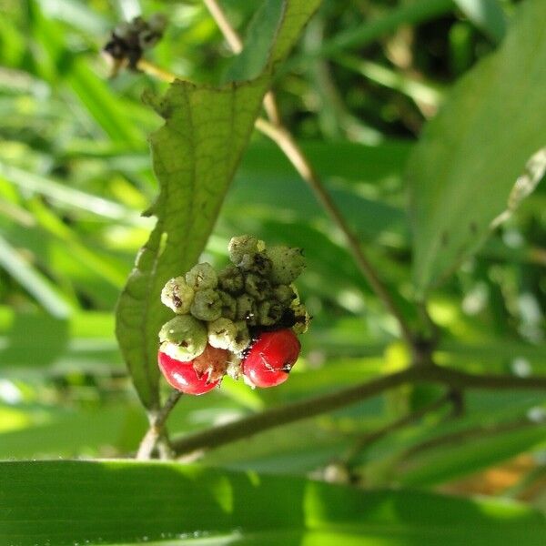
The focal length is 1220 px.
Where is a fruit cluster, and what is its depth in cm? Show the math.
Location: (235, 319)
Edge pixels: (169, 381), (300, 254)
Size in pixels = √((300 - 169)² + (381 - 254)²) = 182 px
Actual size ≈ 1.8 cm
Depth = focal length × actual size / size in pixels = 1220 × 1.8 / 182 = 12.1 cm
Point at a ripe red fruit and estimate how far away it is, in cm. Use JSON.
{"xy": [195, 370], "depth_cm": 11.9}
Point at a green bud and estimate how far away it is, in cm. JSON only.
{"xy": [183, 338], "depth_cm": 11.7}
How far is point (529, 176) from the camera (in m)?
0.16
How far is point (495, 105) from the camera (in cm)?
17.5
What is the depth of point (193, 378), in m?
0.12
